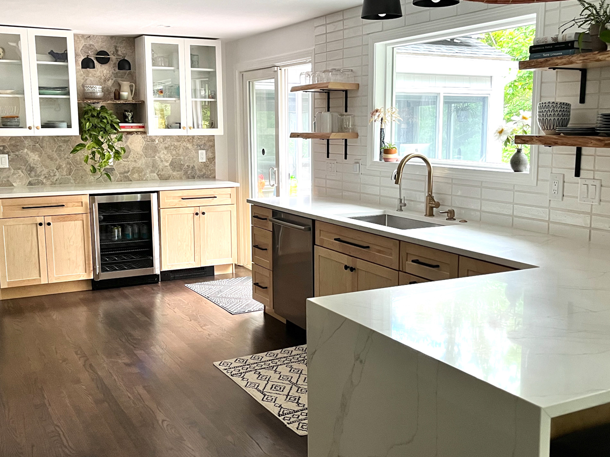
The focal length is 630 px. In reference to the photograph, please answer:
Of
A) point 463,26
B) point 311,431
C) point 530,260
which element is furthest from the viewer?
point 463,26

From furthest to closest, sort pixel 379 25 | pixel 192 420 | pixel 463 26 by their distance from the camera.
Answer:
pixel 379 25
pixel 463 26
pixel 192 420

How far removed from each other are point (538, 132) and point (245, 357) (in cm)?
213

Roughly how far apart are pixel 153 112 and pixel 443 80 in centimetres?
300

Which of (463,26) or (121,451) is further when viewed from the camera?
(463,26)

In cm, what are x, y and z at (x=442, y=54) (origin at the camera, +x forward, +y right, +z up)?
(417, 91, 116)

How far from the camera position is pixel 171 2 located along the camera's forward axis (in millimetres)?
4336

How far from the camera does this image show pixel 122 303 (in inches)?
203

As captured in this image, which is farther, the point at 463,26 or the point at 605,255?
the point at 463,26

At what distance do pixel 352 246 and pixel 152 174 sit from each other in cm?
340

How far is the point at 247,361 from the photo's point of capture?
12.4 ft

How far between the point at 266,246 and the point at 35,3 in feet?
7.66

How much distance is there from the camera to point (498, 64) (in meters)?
3.77

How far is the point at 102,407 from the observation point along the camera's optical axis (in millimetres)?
3172

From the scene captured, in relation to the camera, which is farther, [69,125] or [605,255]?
[69,125]

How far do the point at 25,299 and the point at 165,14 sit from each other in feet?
8.75

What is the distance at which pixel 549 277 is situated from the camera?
87.5 inches

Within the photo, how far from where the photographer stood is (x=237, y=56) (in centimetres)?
624

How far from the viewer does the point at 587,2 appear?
9.08ft

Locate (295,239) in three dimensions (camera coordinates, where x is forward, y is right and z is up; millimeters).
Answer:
(4183, -67, -72)

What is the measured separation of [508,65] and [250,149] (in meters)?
3.12

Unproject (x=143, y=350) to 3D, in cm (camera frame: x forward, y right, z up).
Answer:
(402, -104, -78)

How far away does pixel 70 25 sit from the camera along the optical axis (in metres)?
5.27
